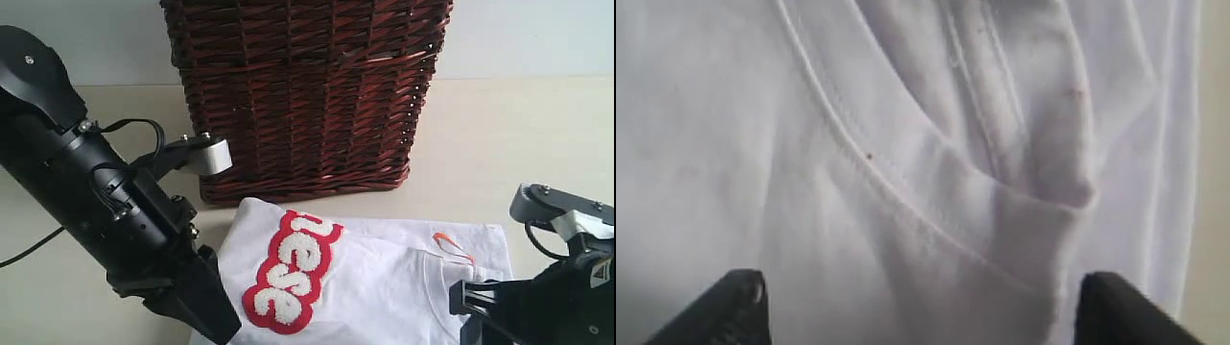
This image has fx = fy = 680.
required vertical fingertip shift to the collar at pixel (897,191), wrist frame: Up: 0.003 m.
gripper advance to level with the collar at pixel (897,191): 0.043 m.
